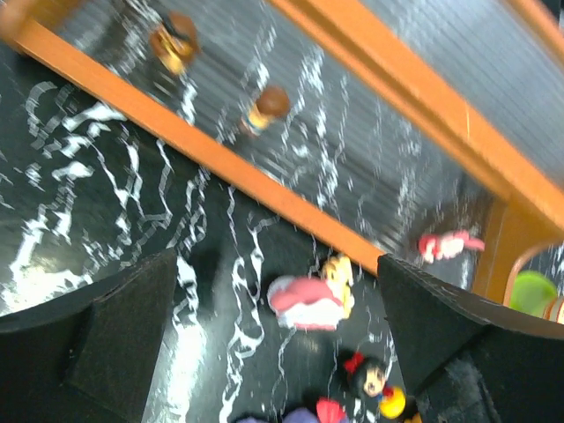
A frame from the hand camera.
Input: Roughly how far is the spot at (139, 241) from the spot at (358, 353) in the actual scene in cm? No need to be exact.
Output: approx. 21 cm
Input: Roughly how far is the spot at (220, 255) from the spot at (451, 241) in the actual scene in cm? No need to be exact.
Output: approx. 21 cm
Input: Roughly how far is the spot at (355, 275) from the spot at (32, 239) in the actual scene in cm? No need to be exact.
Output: approx. 26 cm
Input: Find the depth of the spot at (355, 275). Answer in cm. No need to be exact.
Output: approx. 33 cm
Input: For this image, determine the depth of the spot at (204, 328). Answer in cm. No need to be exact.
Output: approx. 26 cm
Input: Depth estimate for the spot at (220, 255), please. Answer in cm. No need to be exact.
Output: approx. 28 cm
